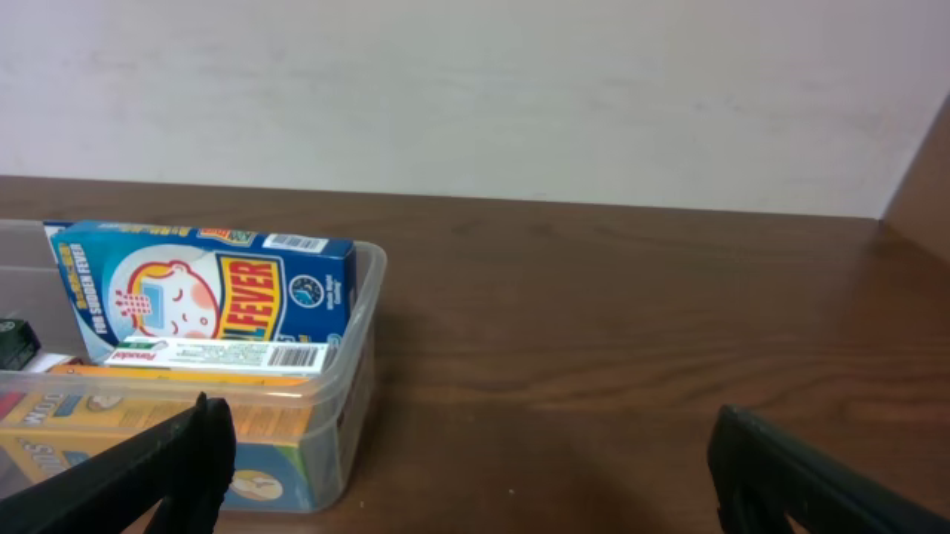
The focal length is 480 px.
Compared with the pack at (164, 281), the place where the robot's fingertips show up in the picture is lower.
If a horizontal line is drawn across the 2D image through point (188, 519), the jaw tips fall above it.
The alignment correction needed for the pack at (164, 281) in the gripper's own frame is 185 mm left and 57 mm down.
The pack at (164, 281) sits 266 mm from the gripper's fingertips.
